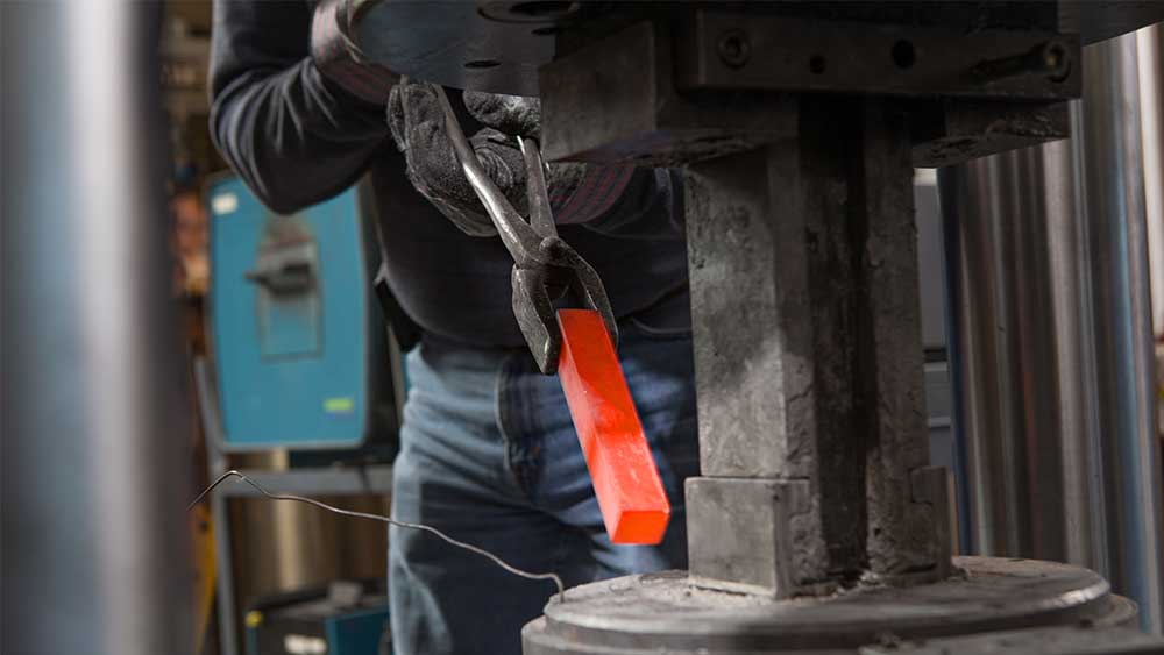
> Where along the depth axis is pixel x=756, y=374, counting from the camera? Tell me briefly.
Its depth is about 1.84m.
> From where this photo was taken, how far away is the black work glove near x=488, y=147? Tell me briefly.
2.35m, roughly.
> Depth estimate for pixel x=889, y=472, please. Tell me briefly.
1.85m.
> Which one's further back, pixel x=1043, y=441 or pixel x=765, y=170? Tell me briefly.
Pixel x=1043, y=441 is further.
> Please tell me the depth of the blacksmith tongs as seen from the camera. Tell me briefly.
2.00m, roughly.
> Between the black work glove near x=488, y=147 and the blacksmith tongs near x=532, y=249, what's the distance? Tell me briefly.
0.38m
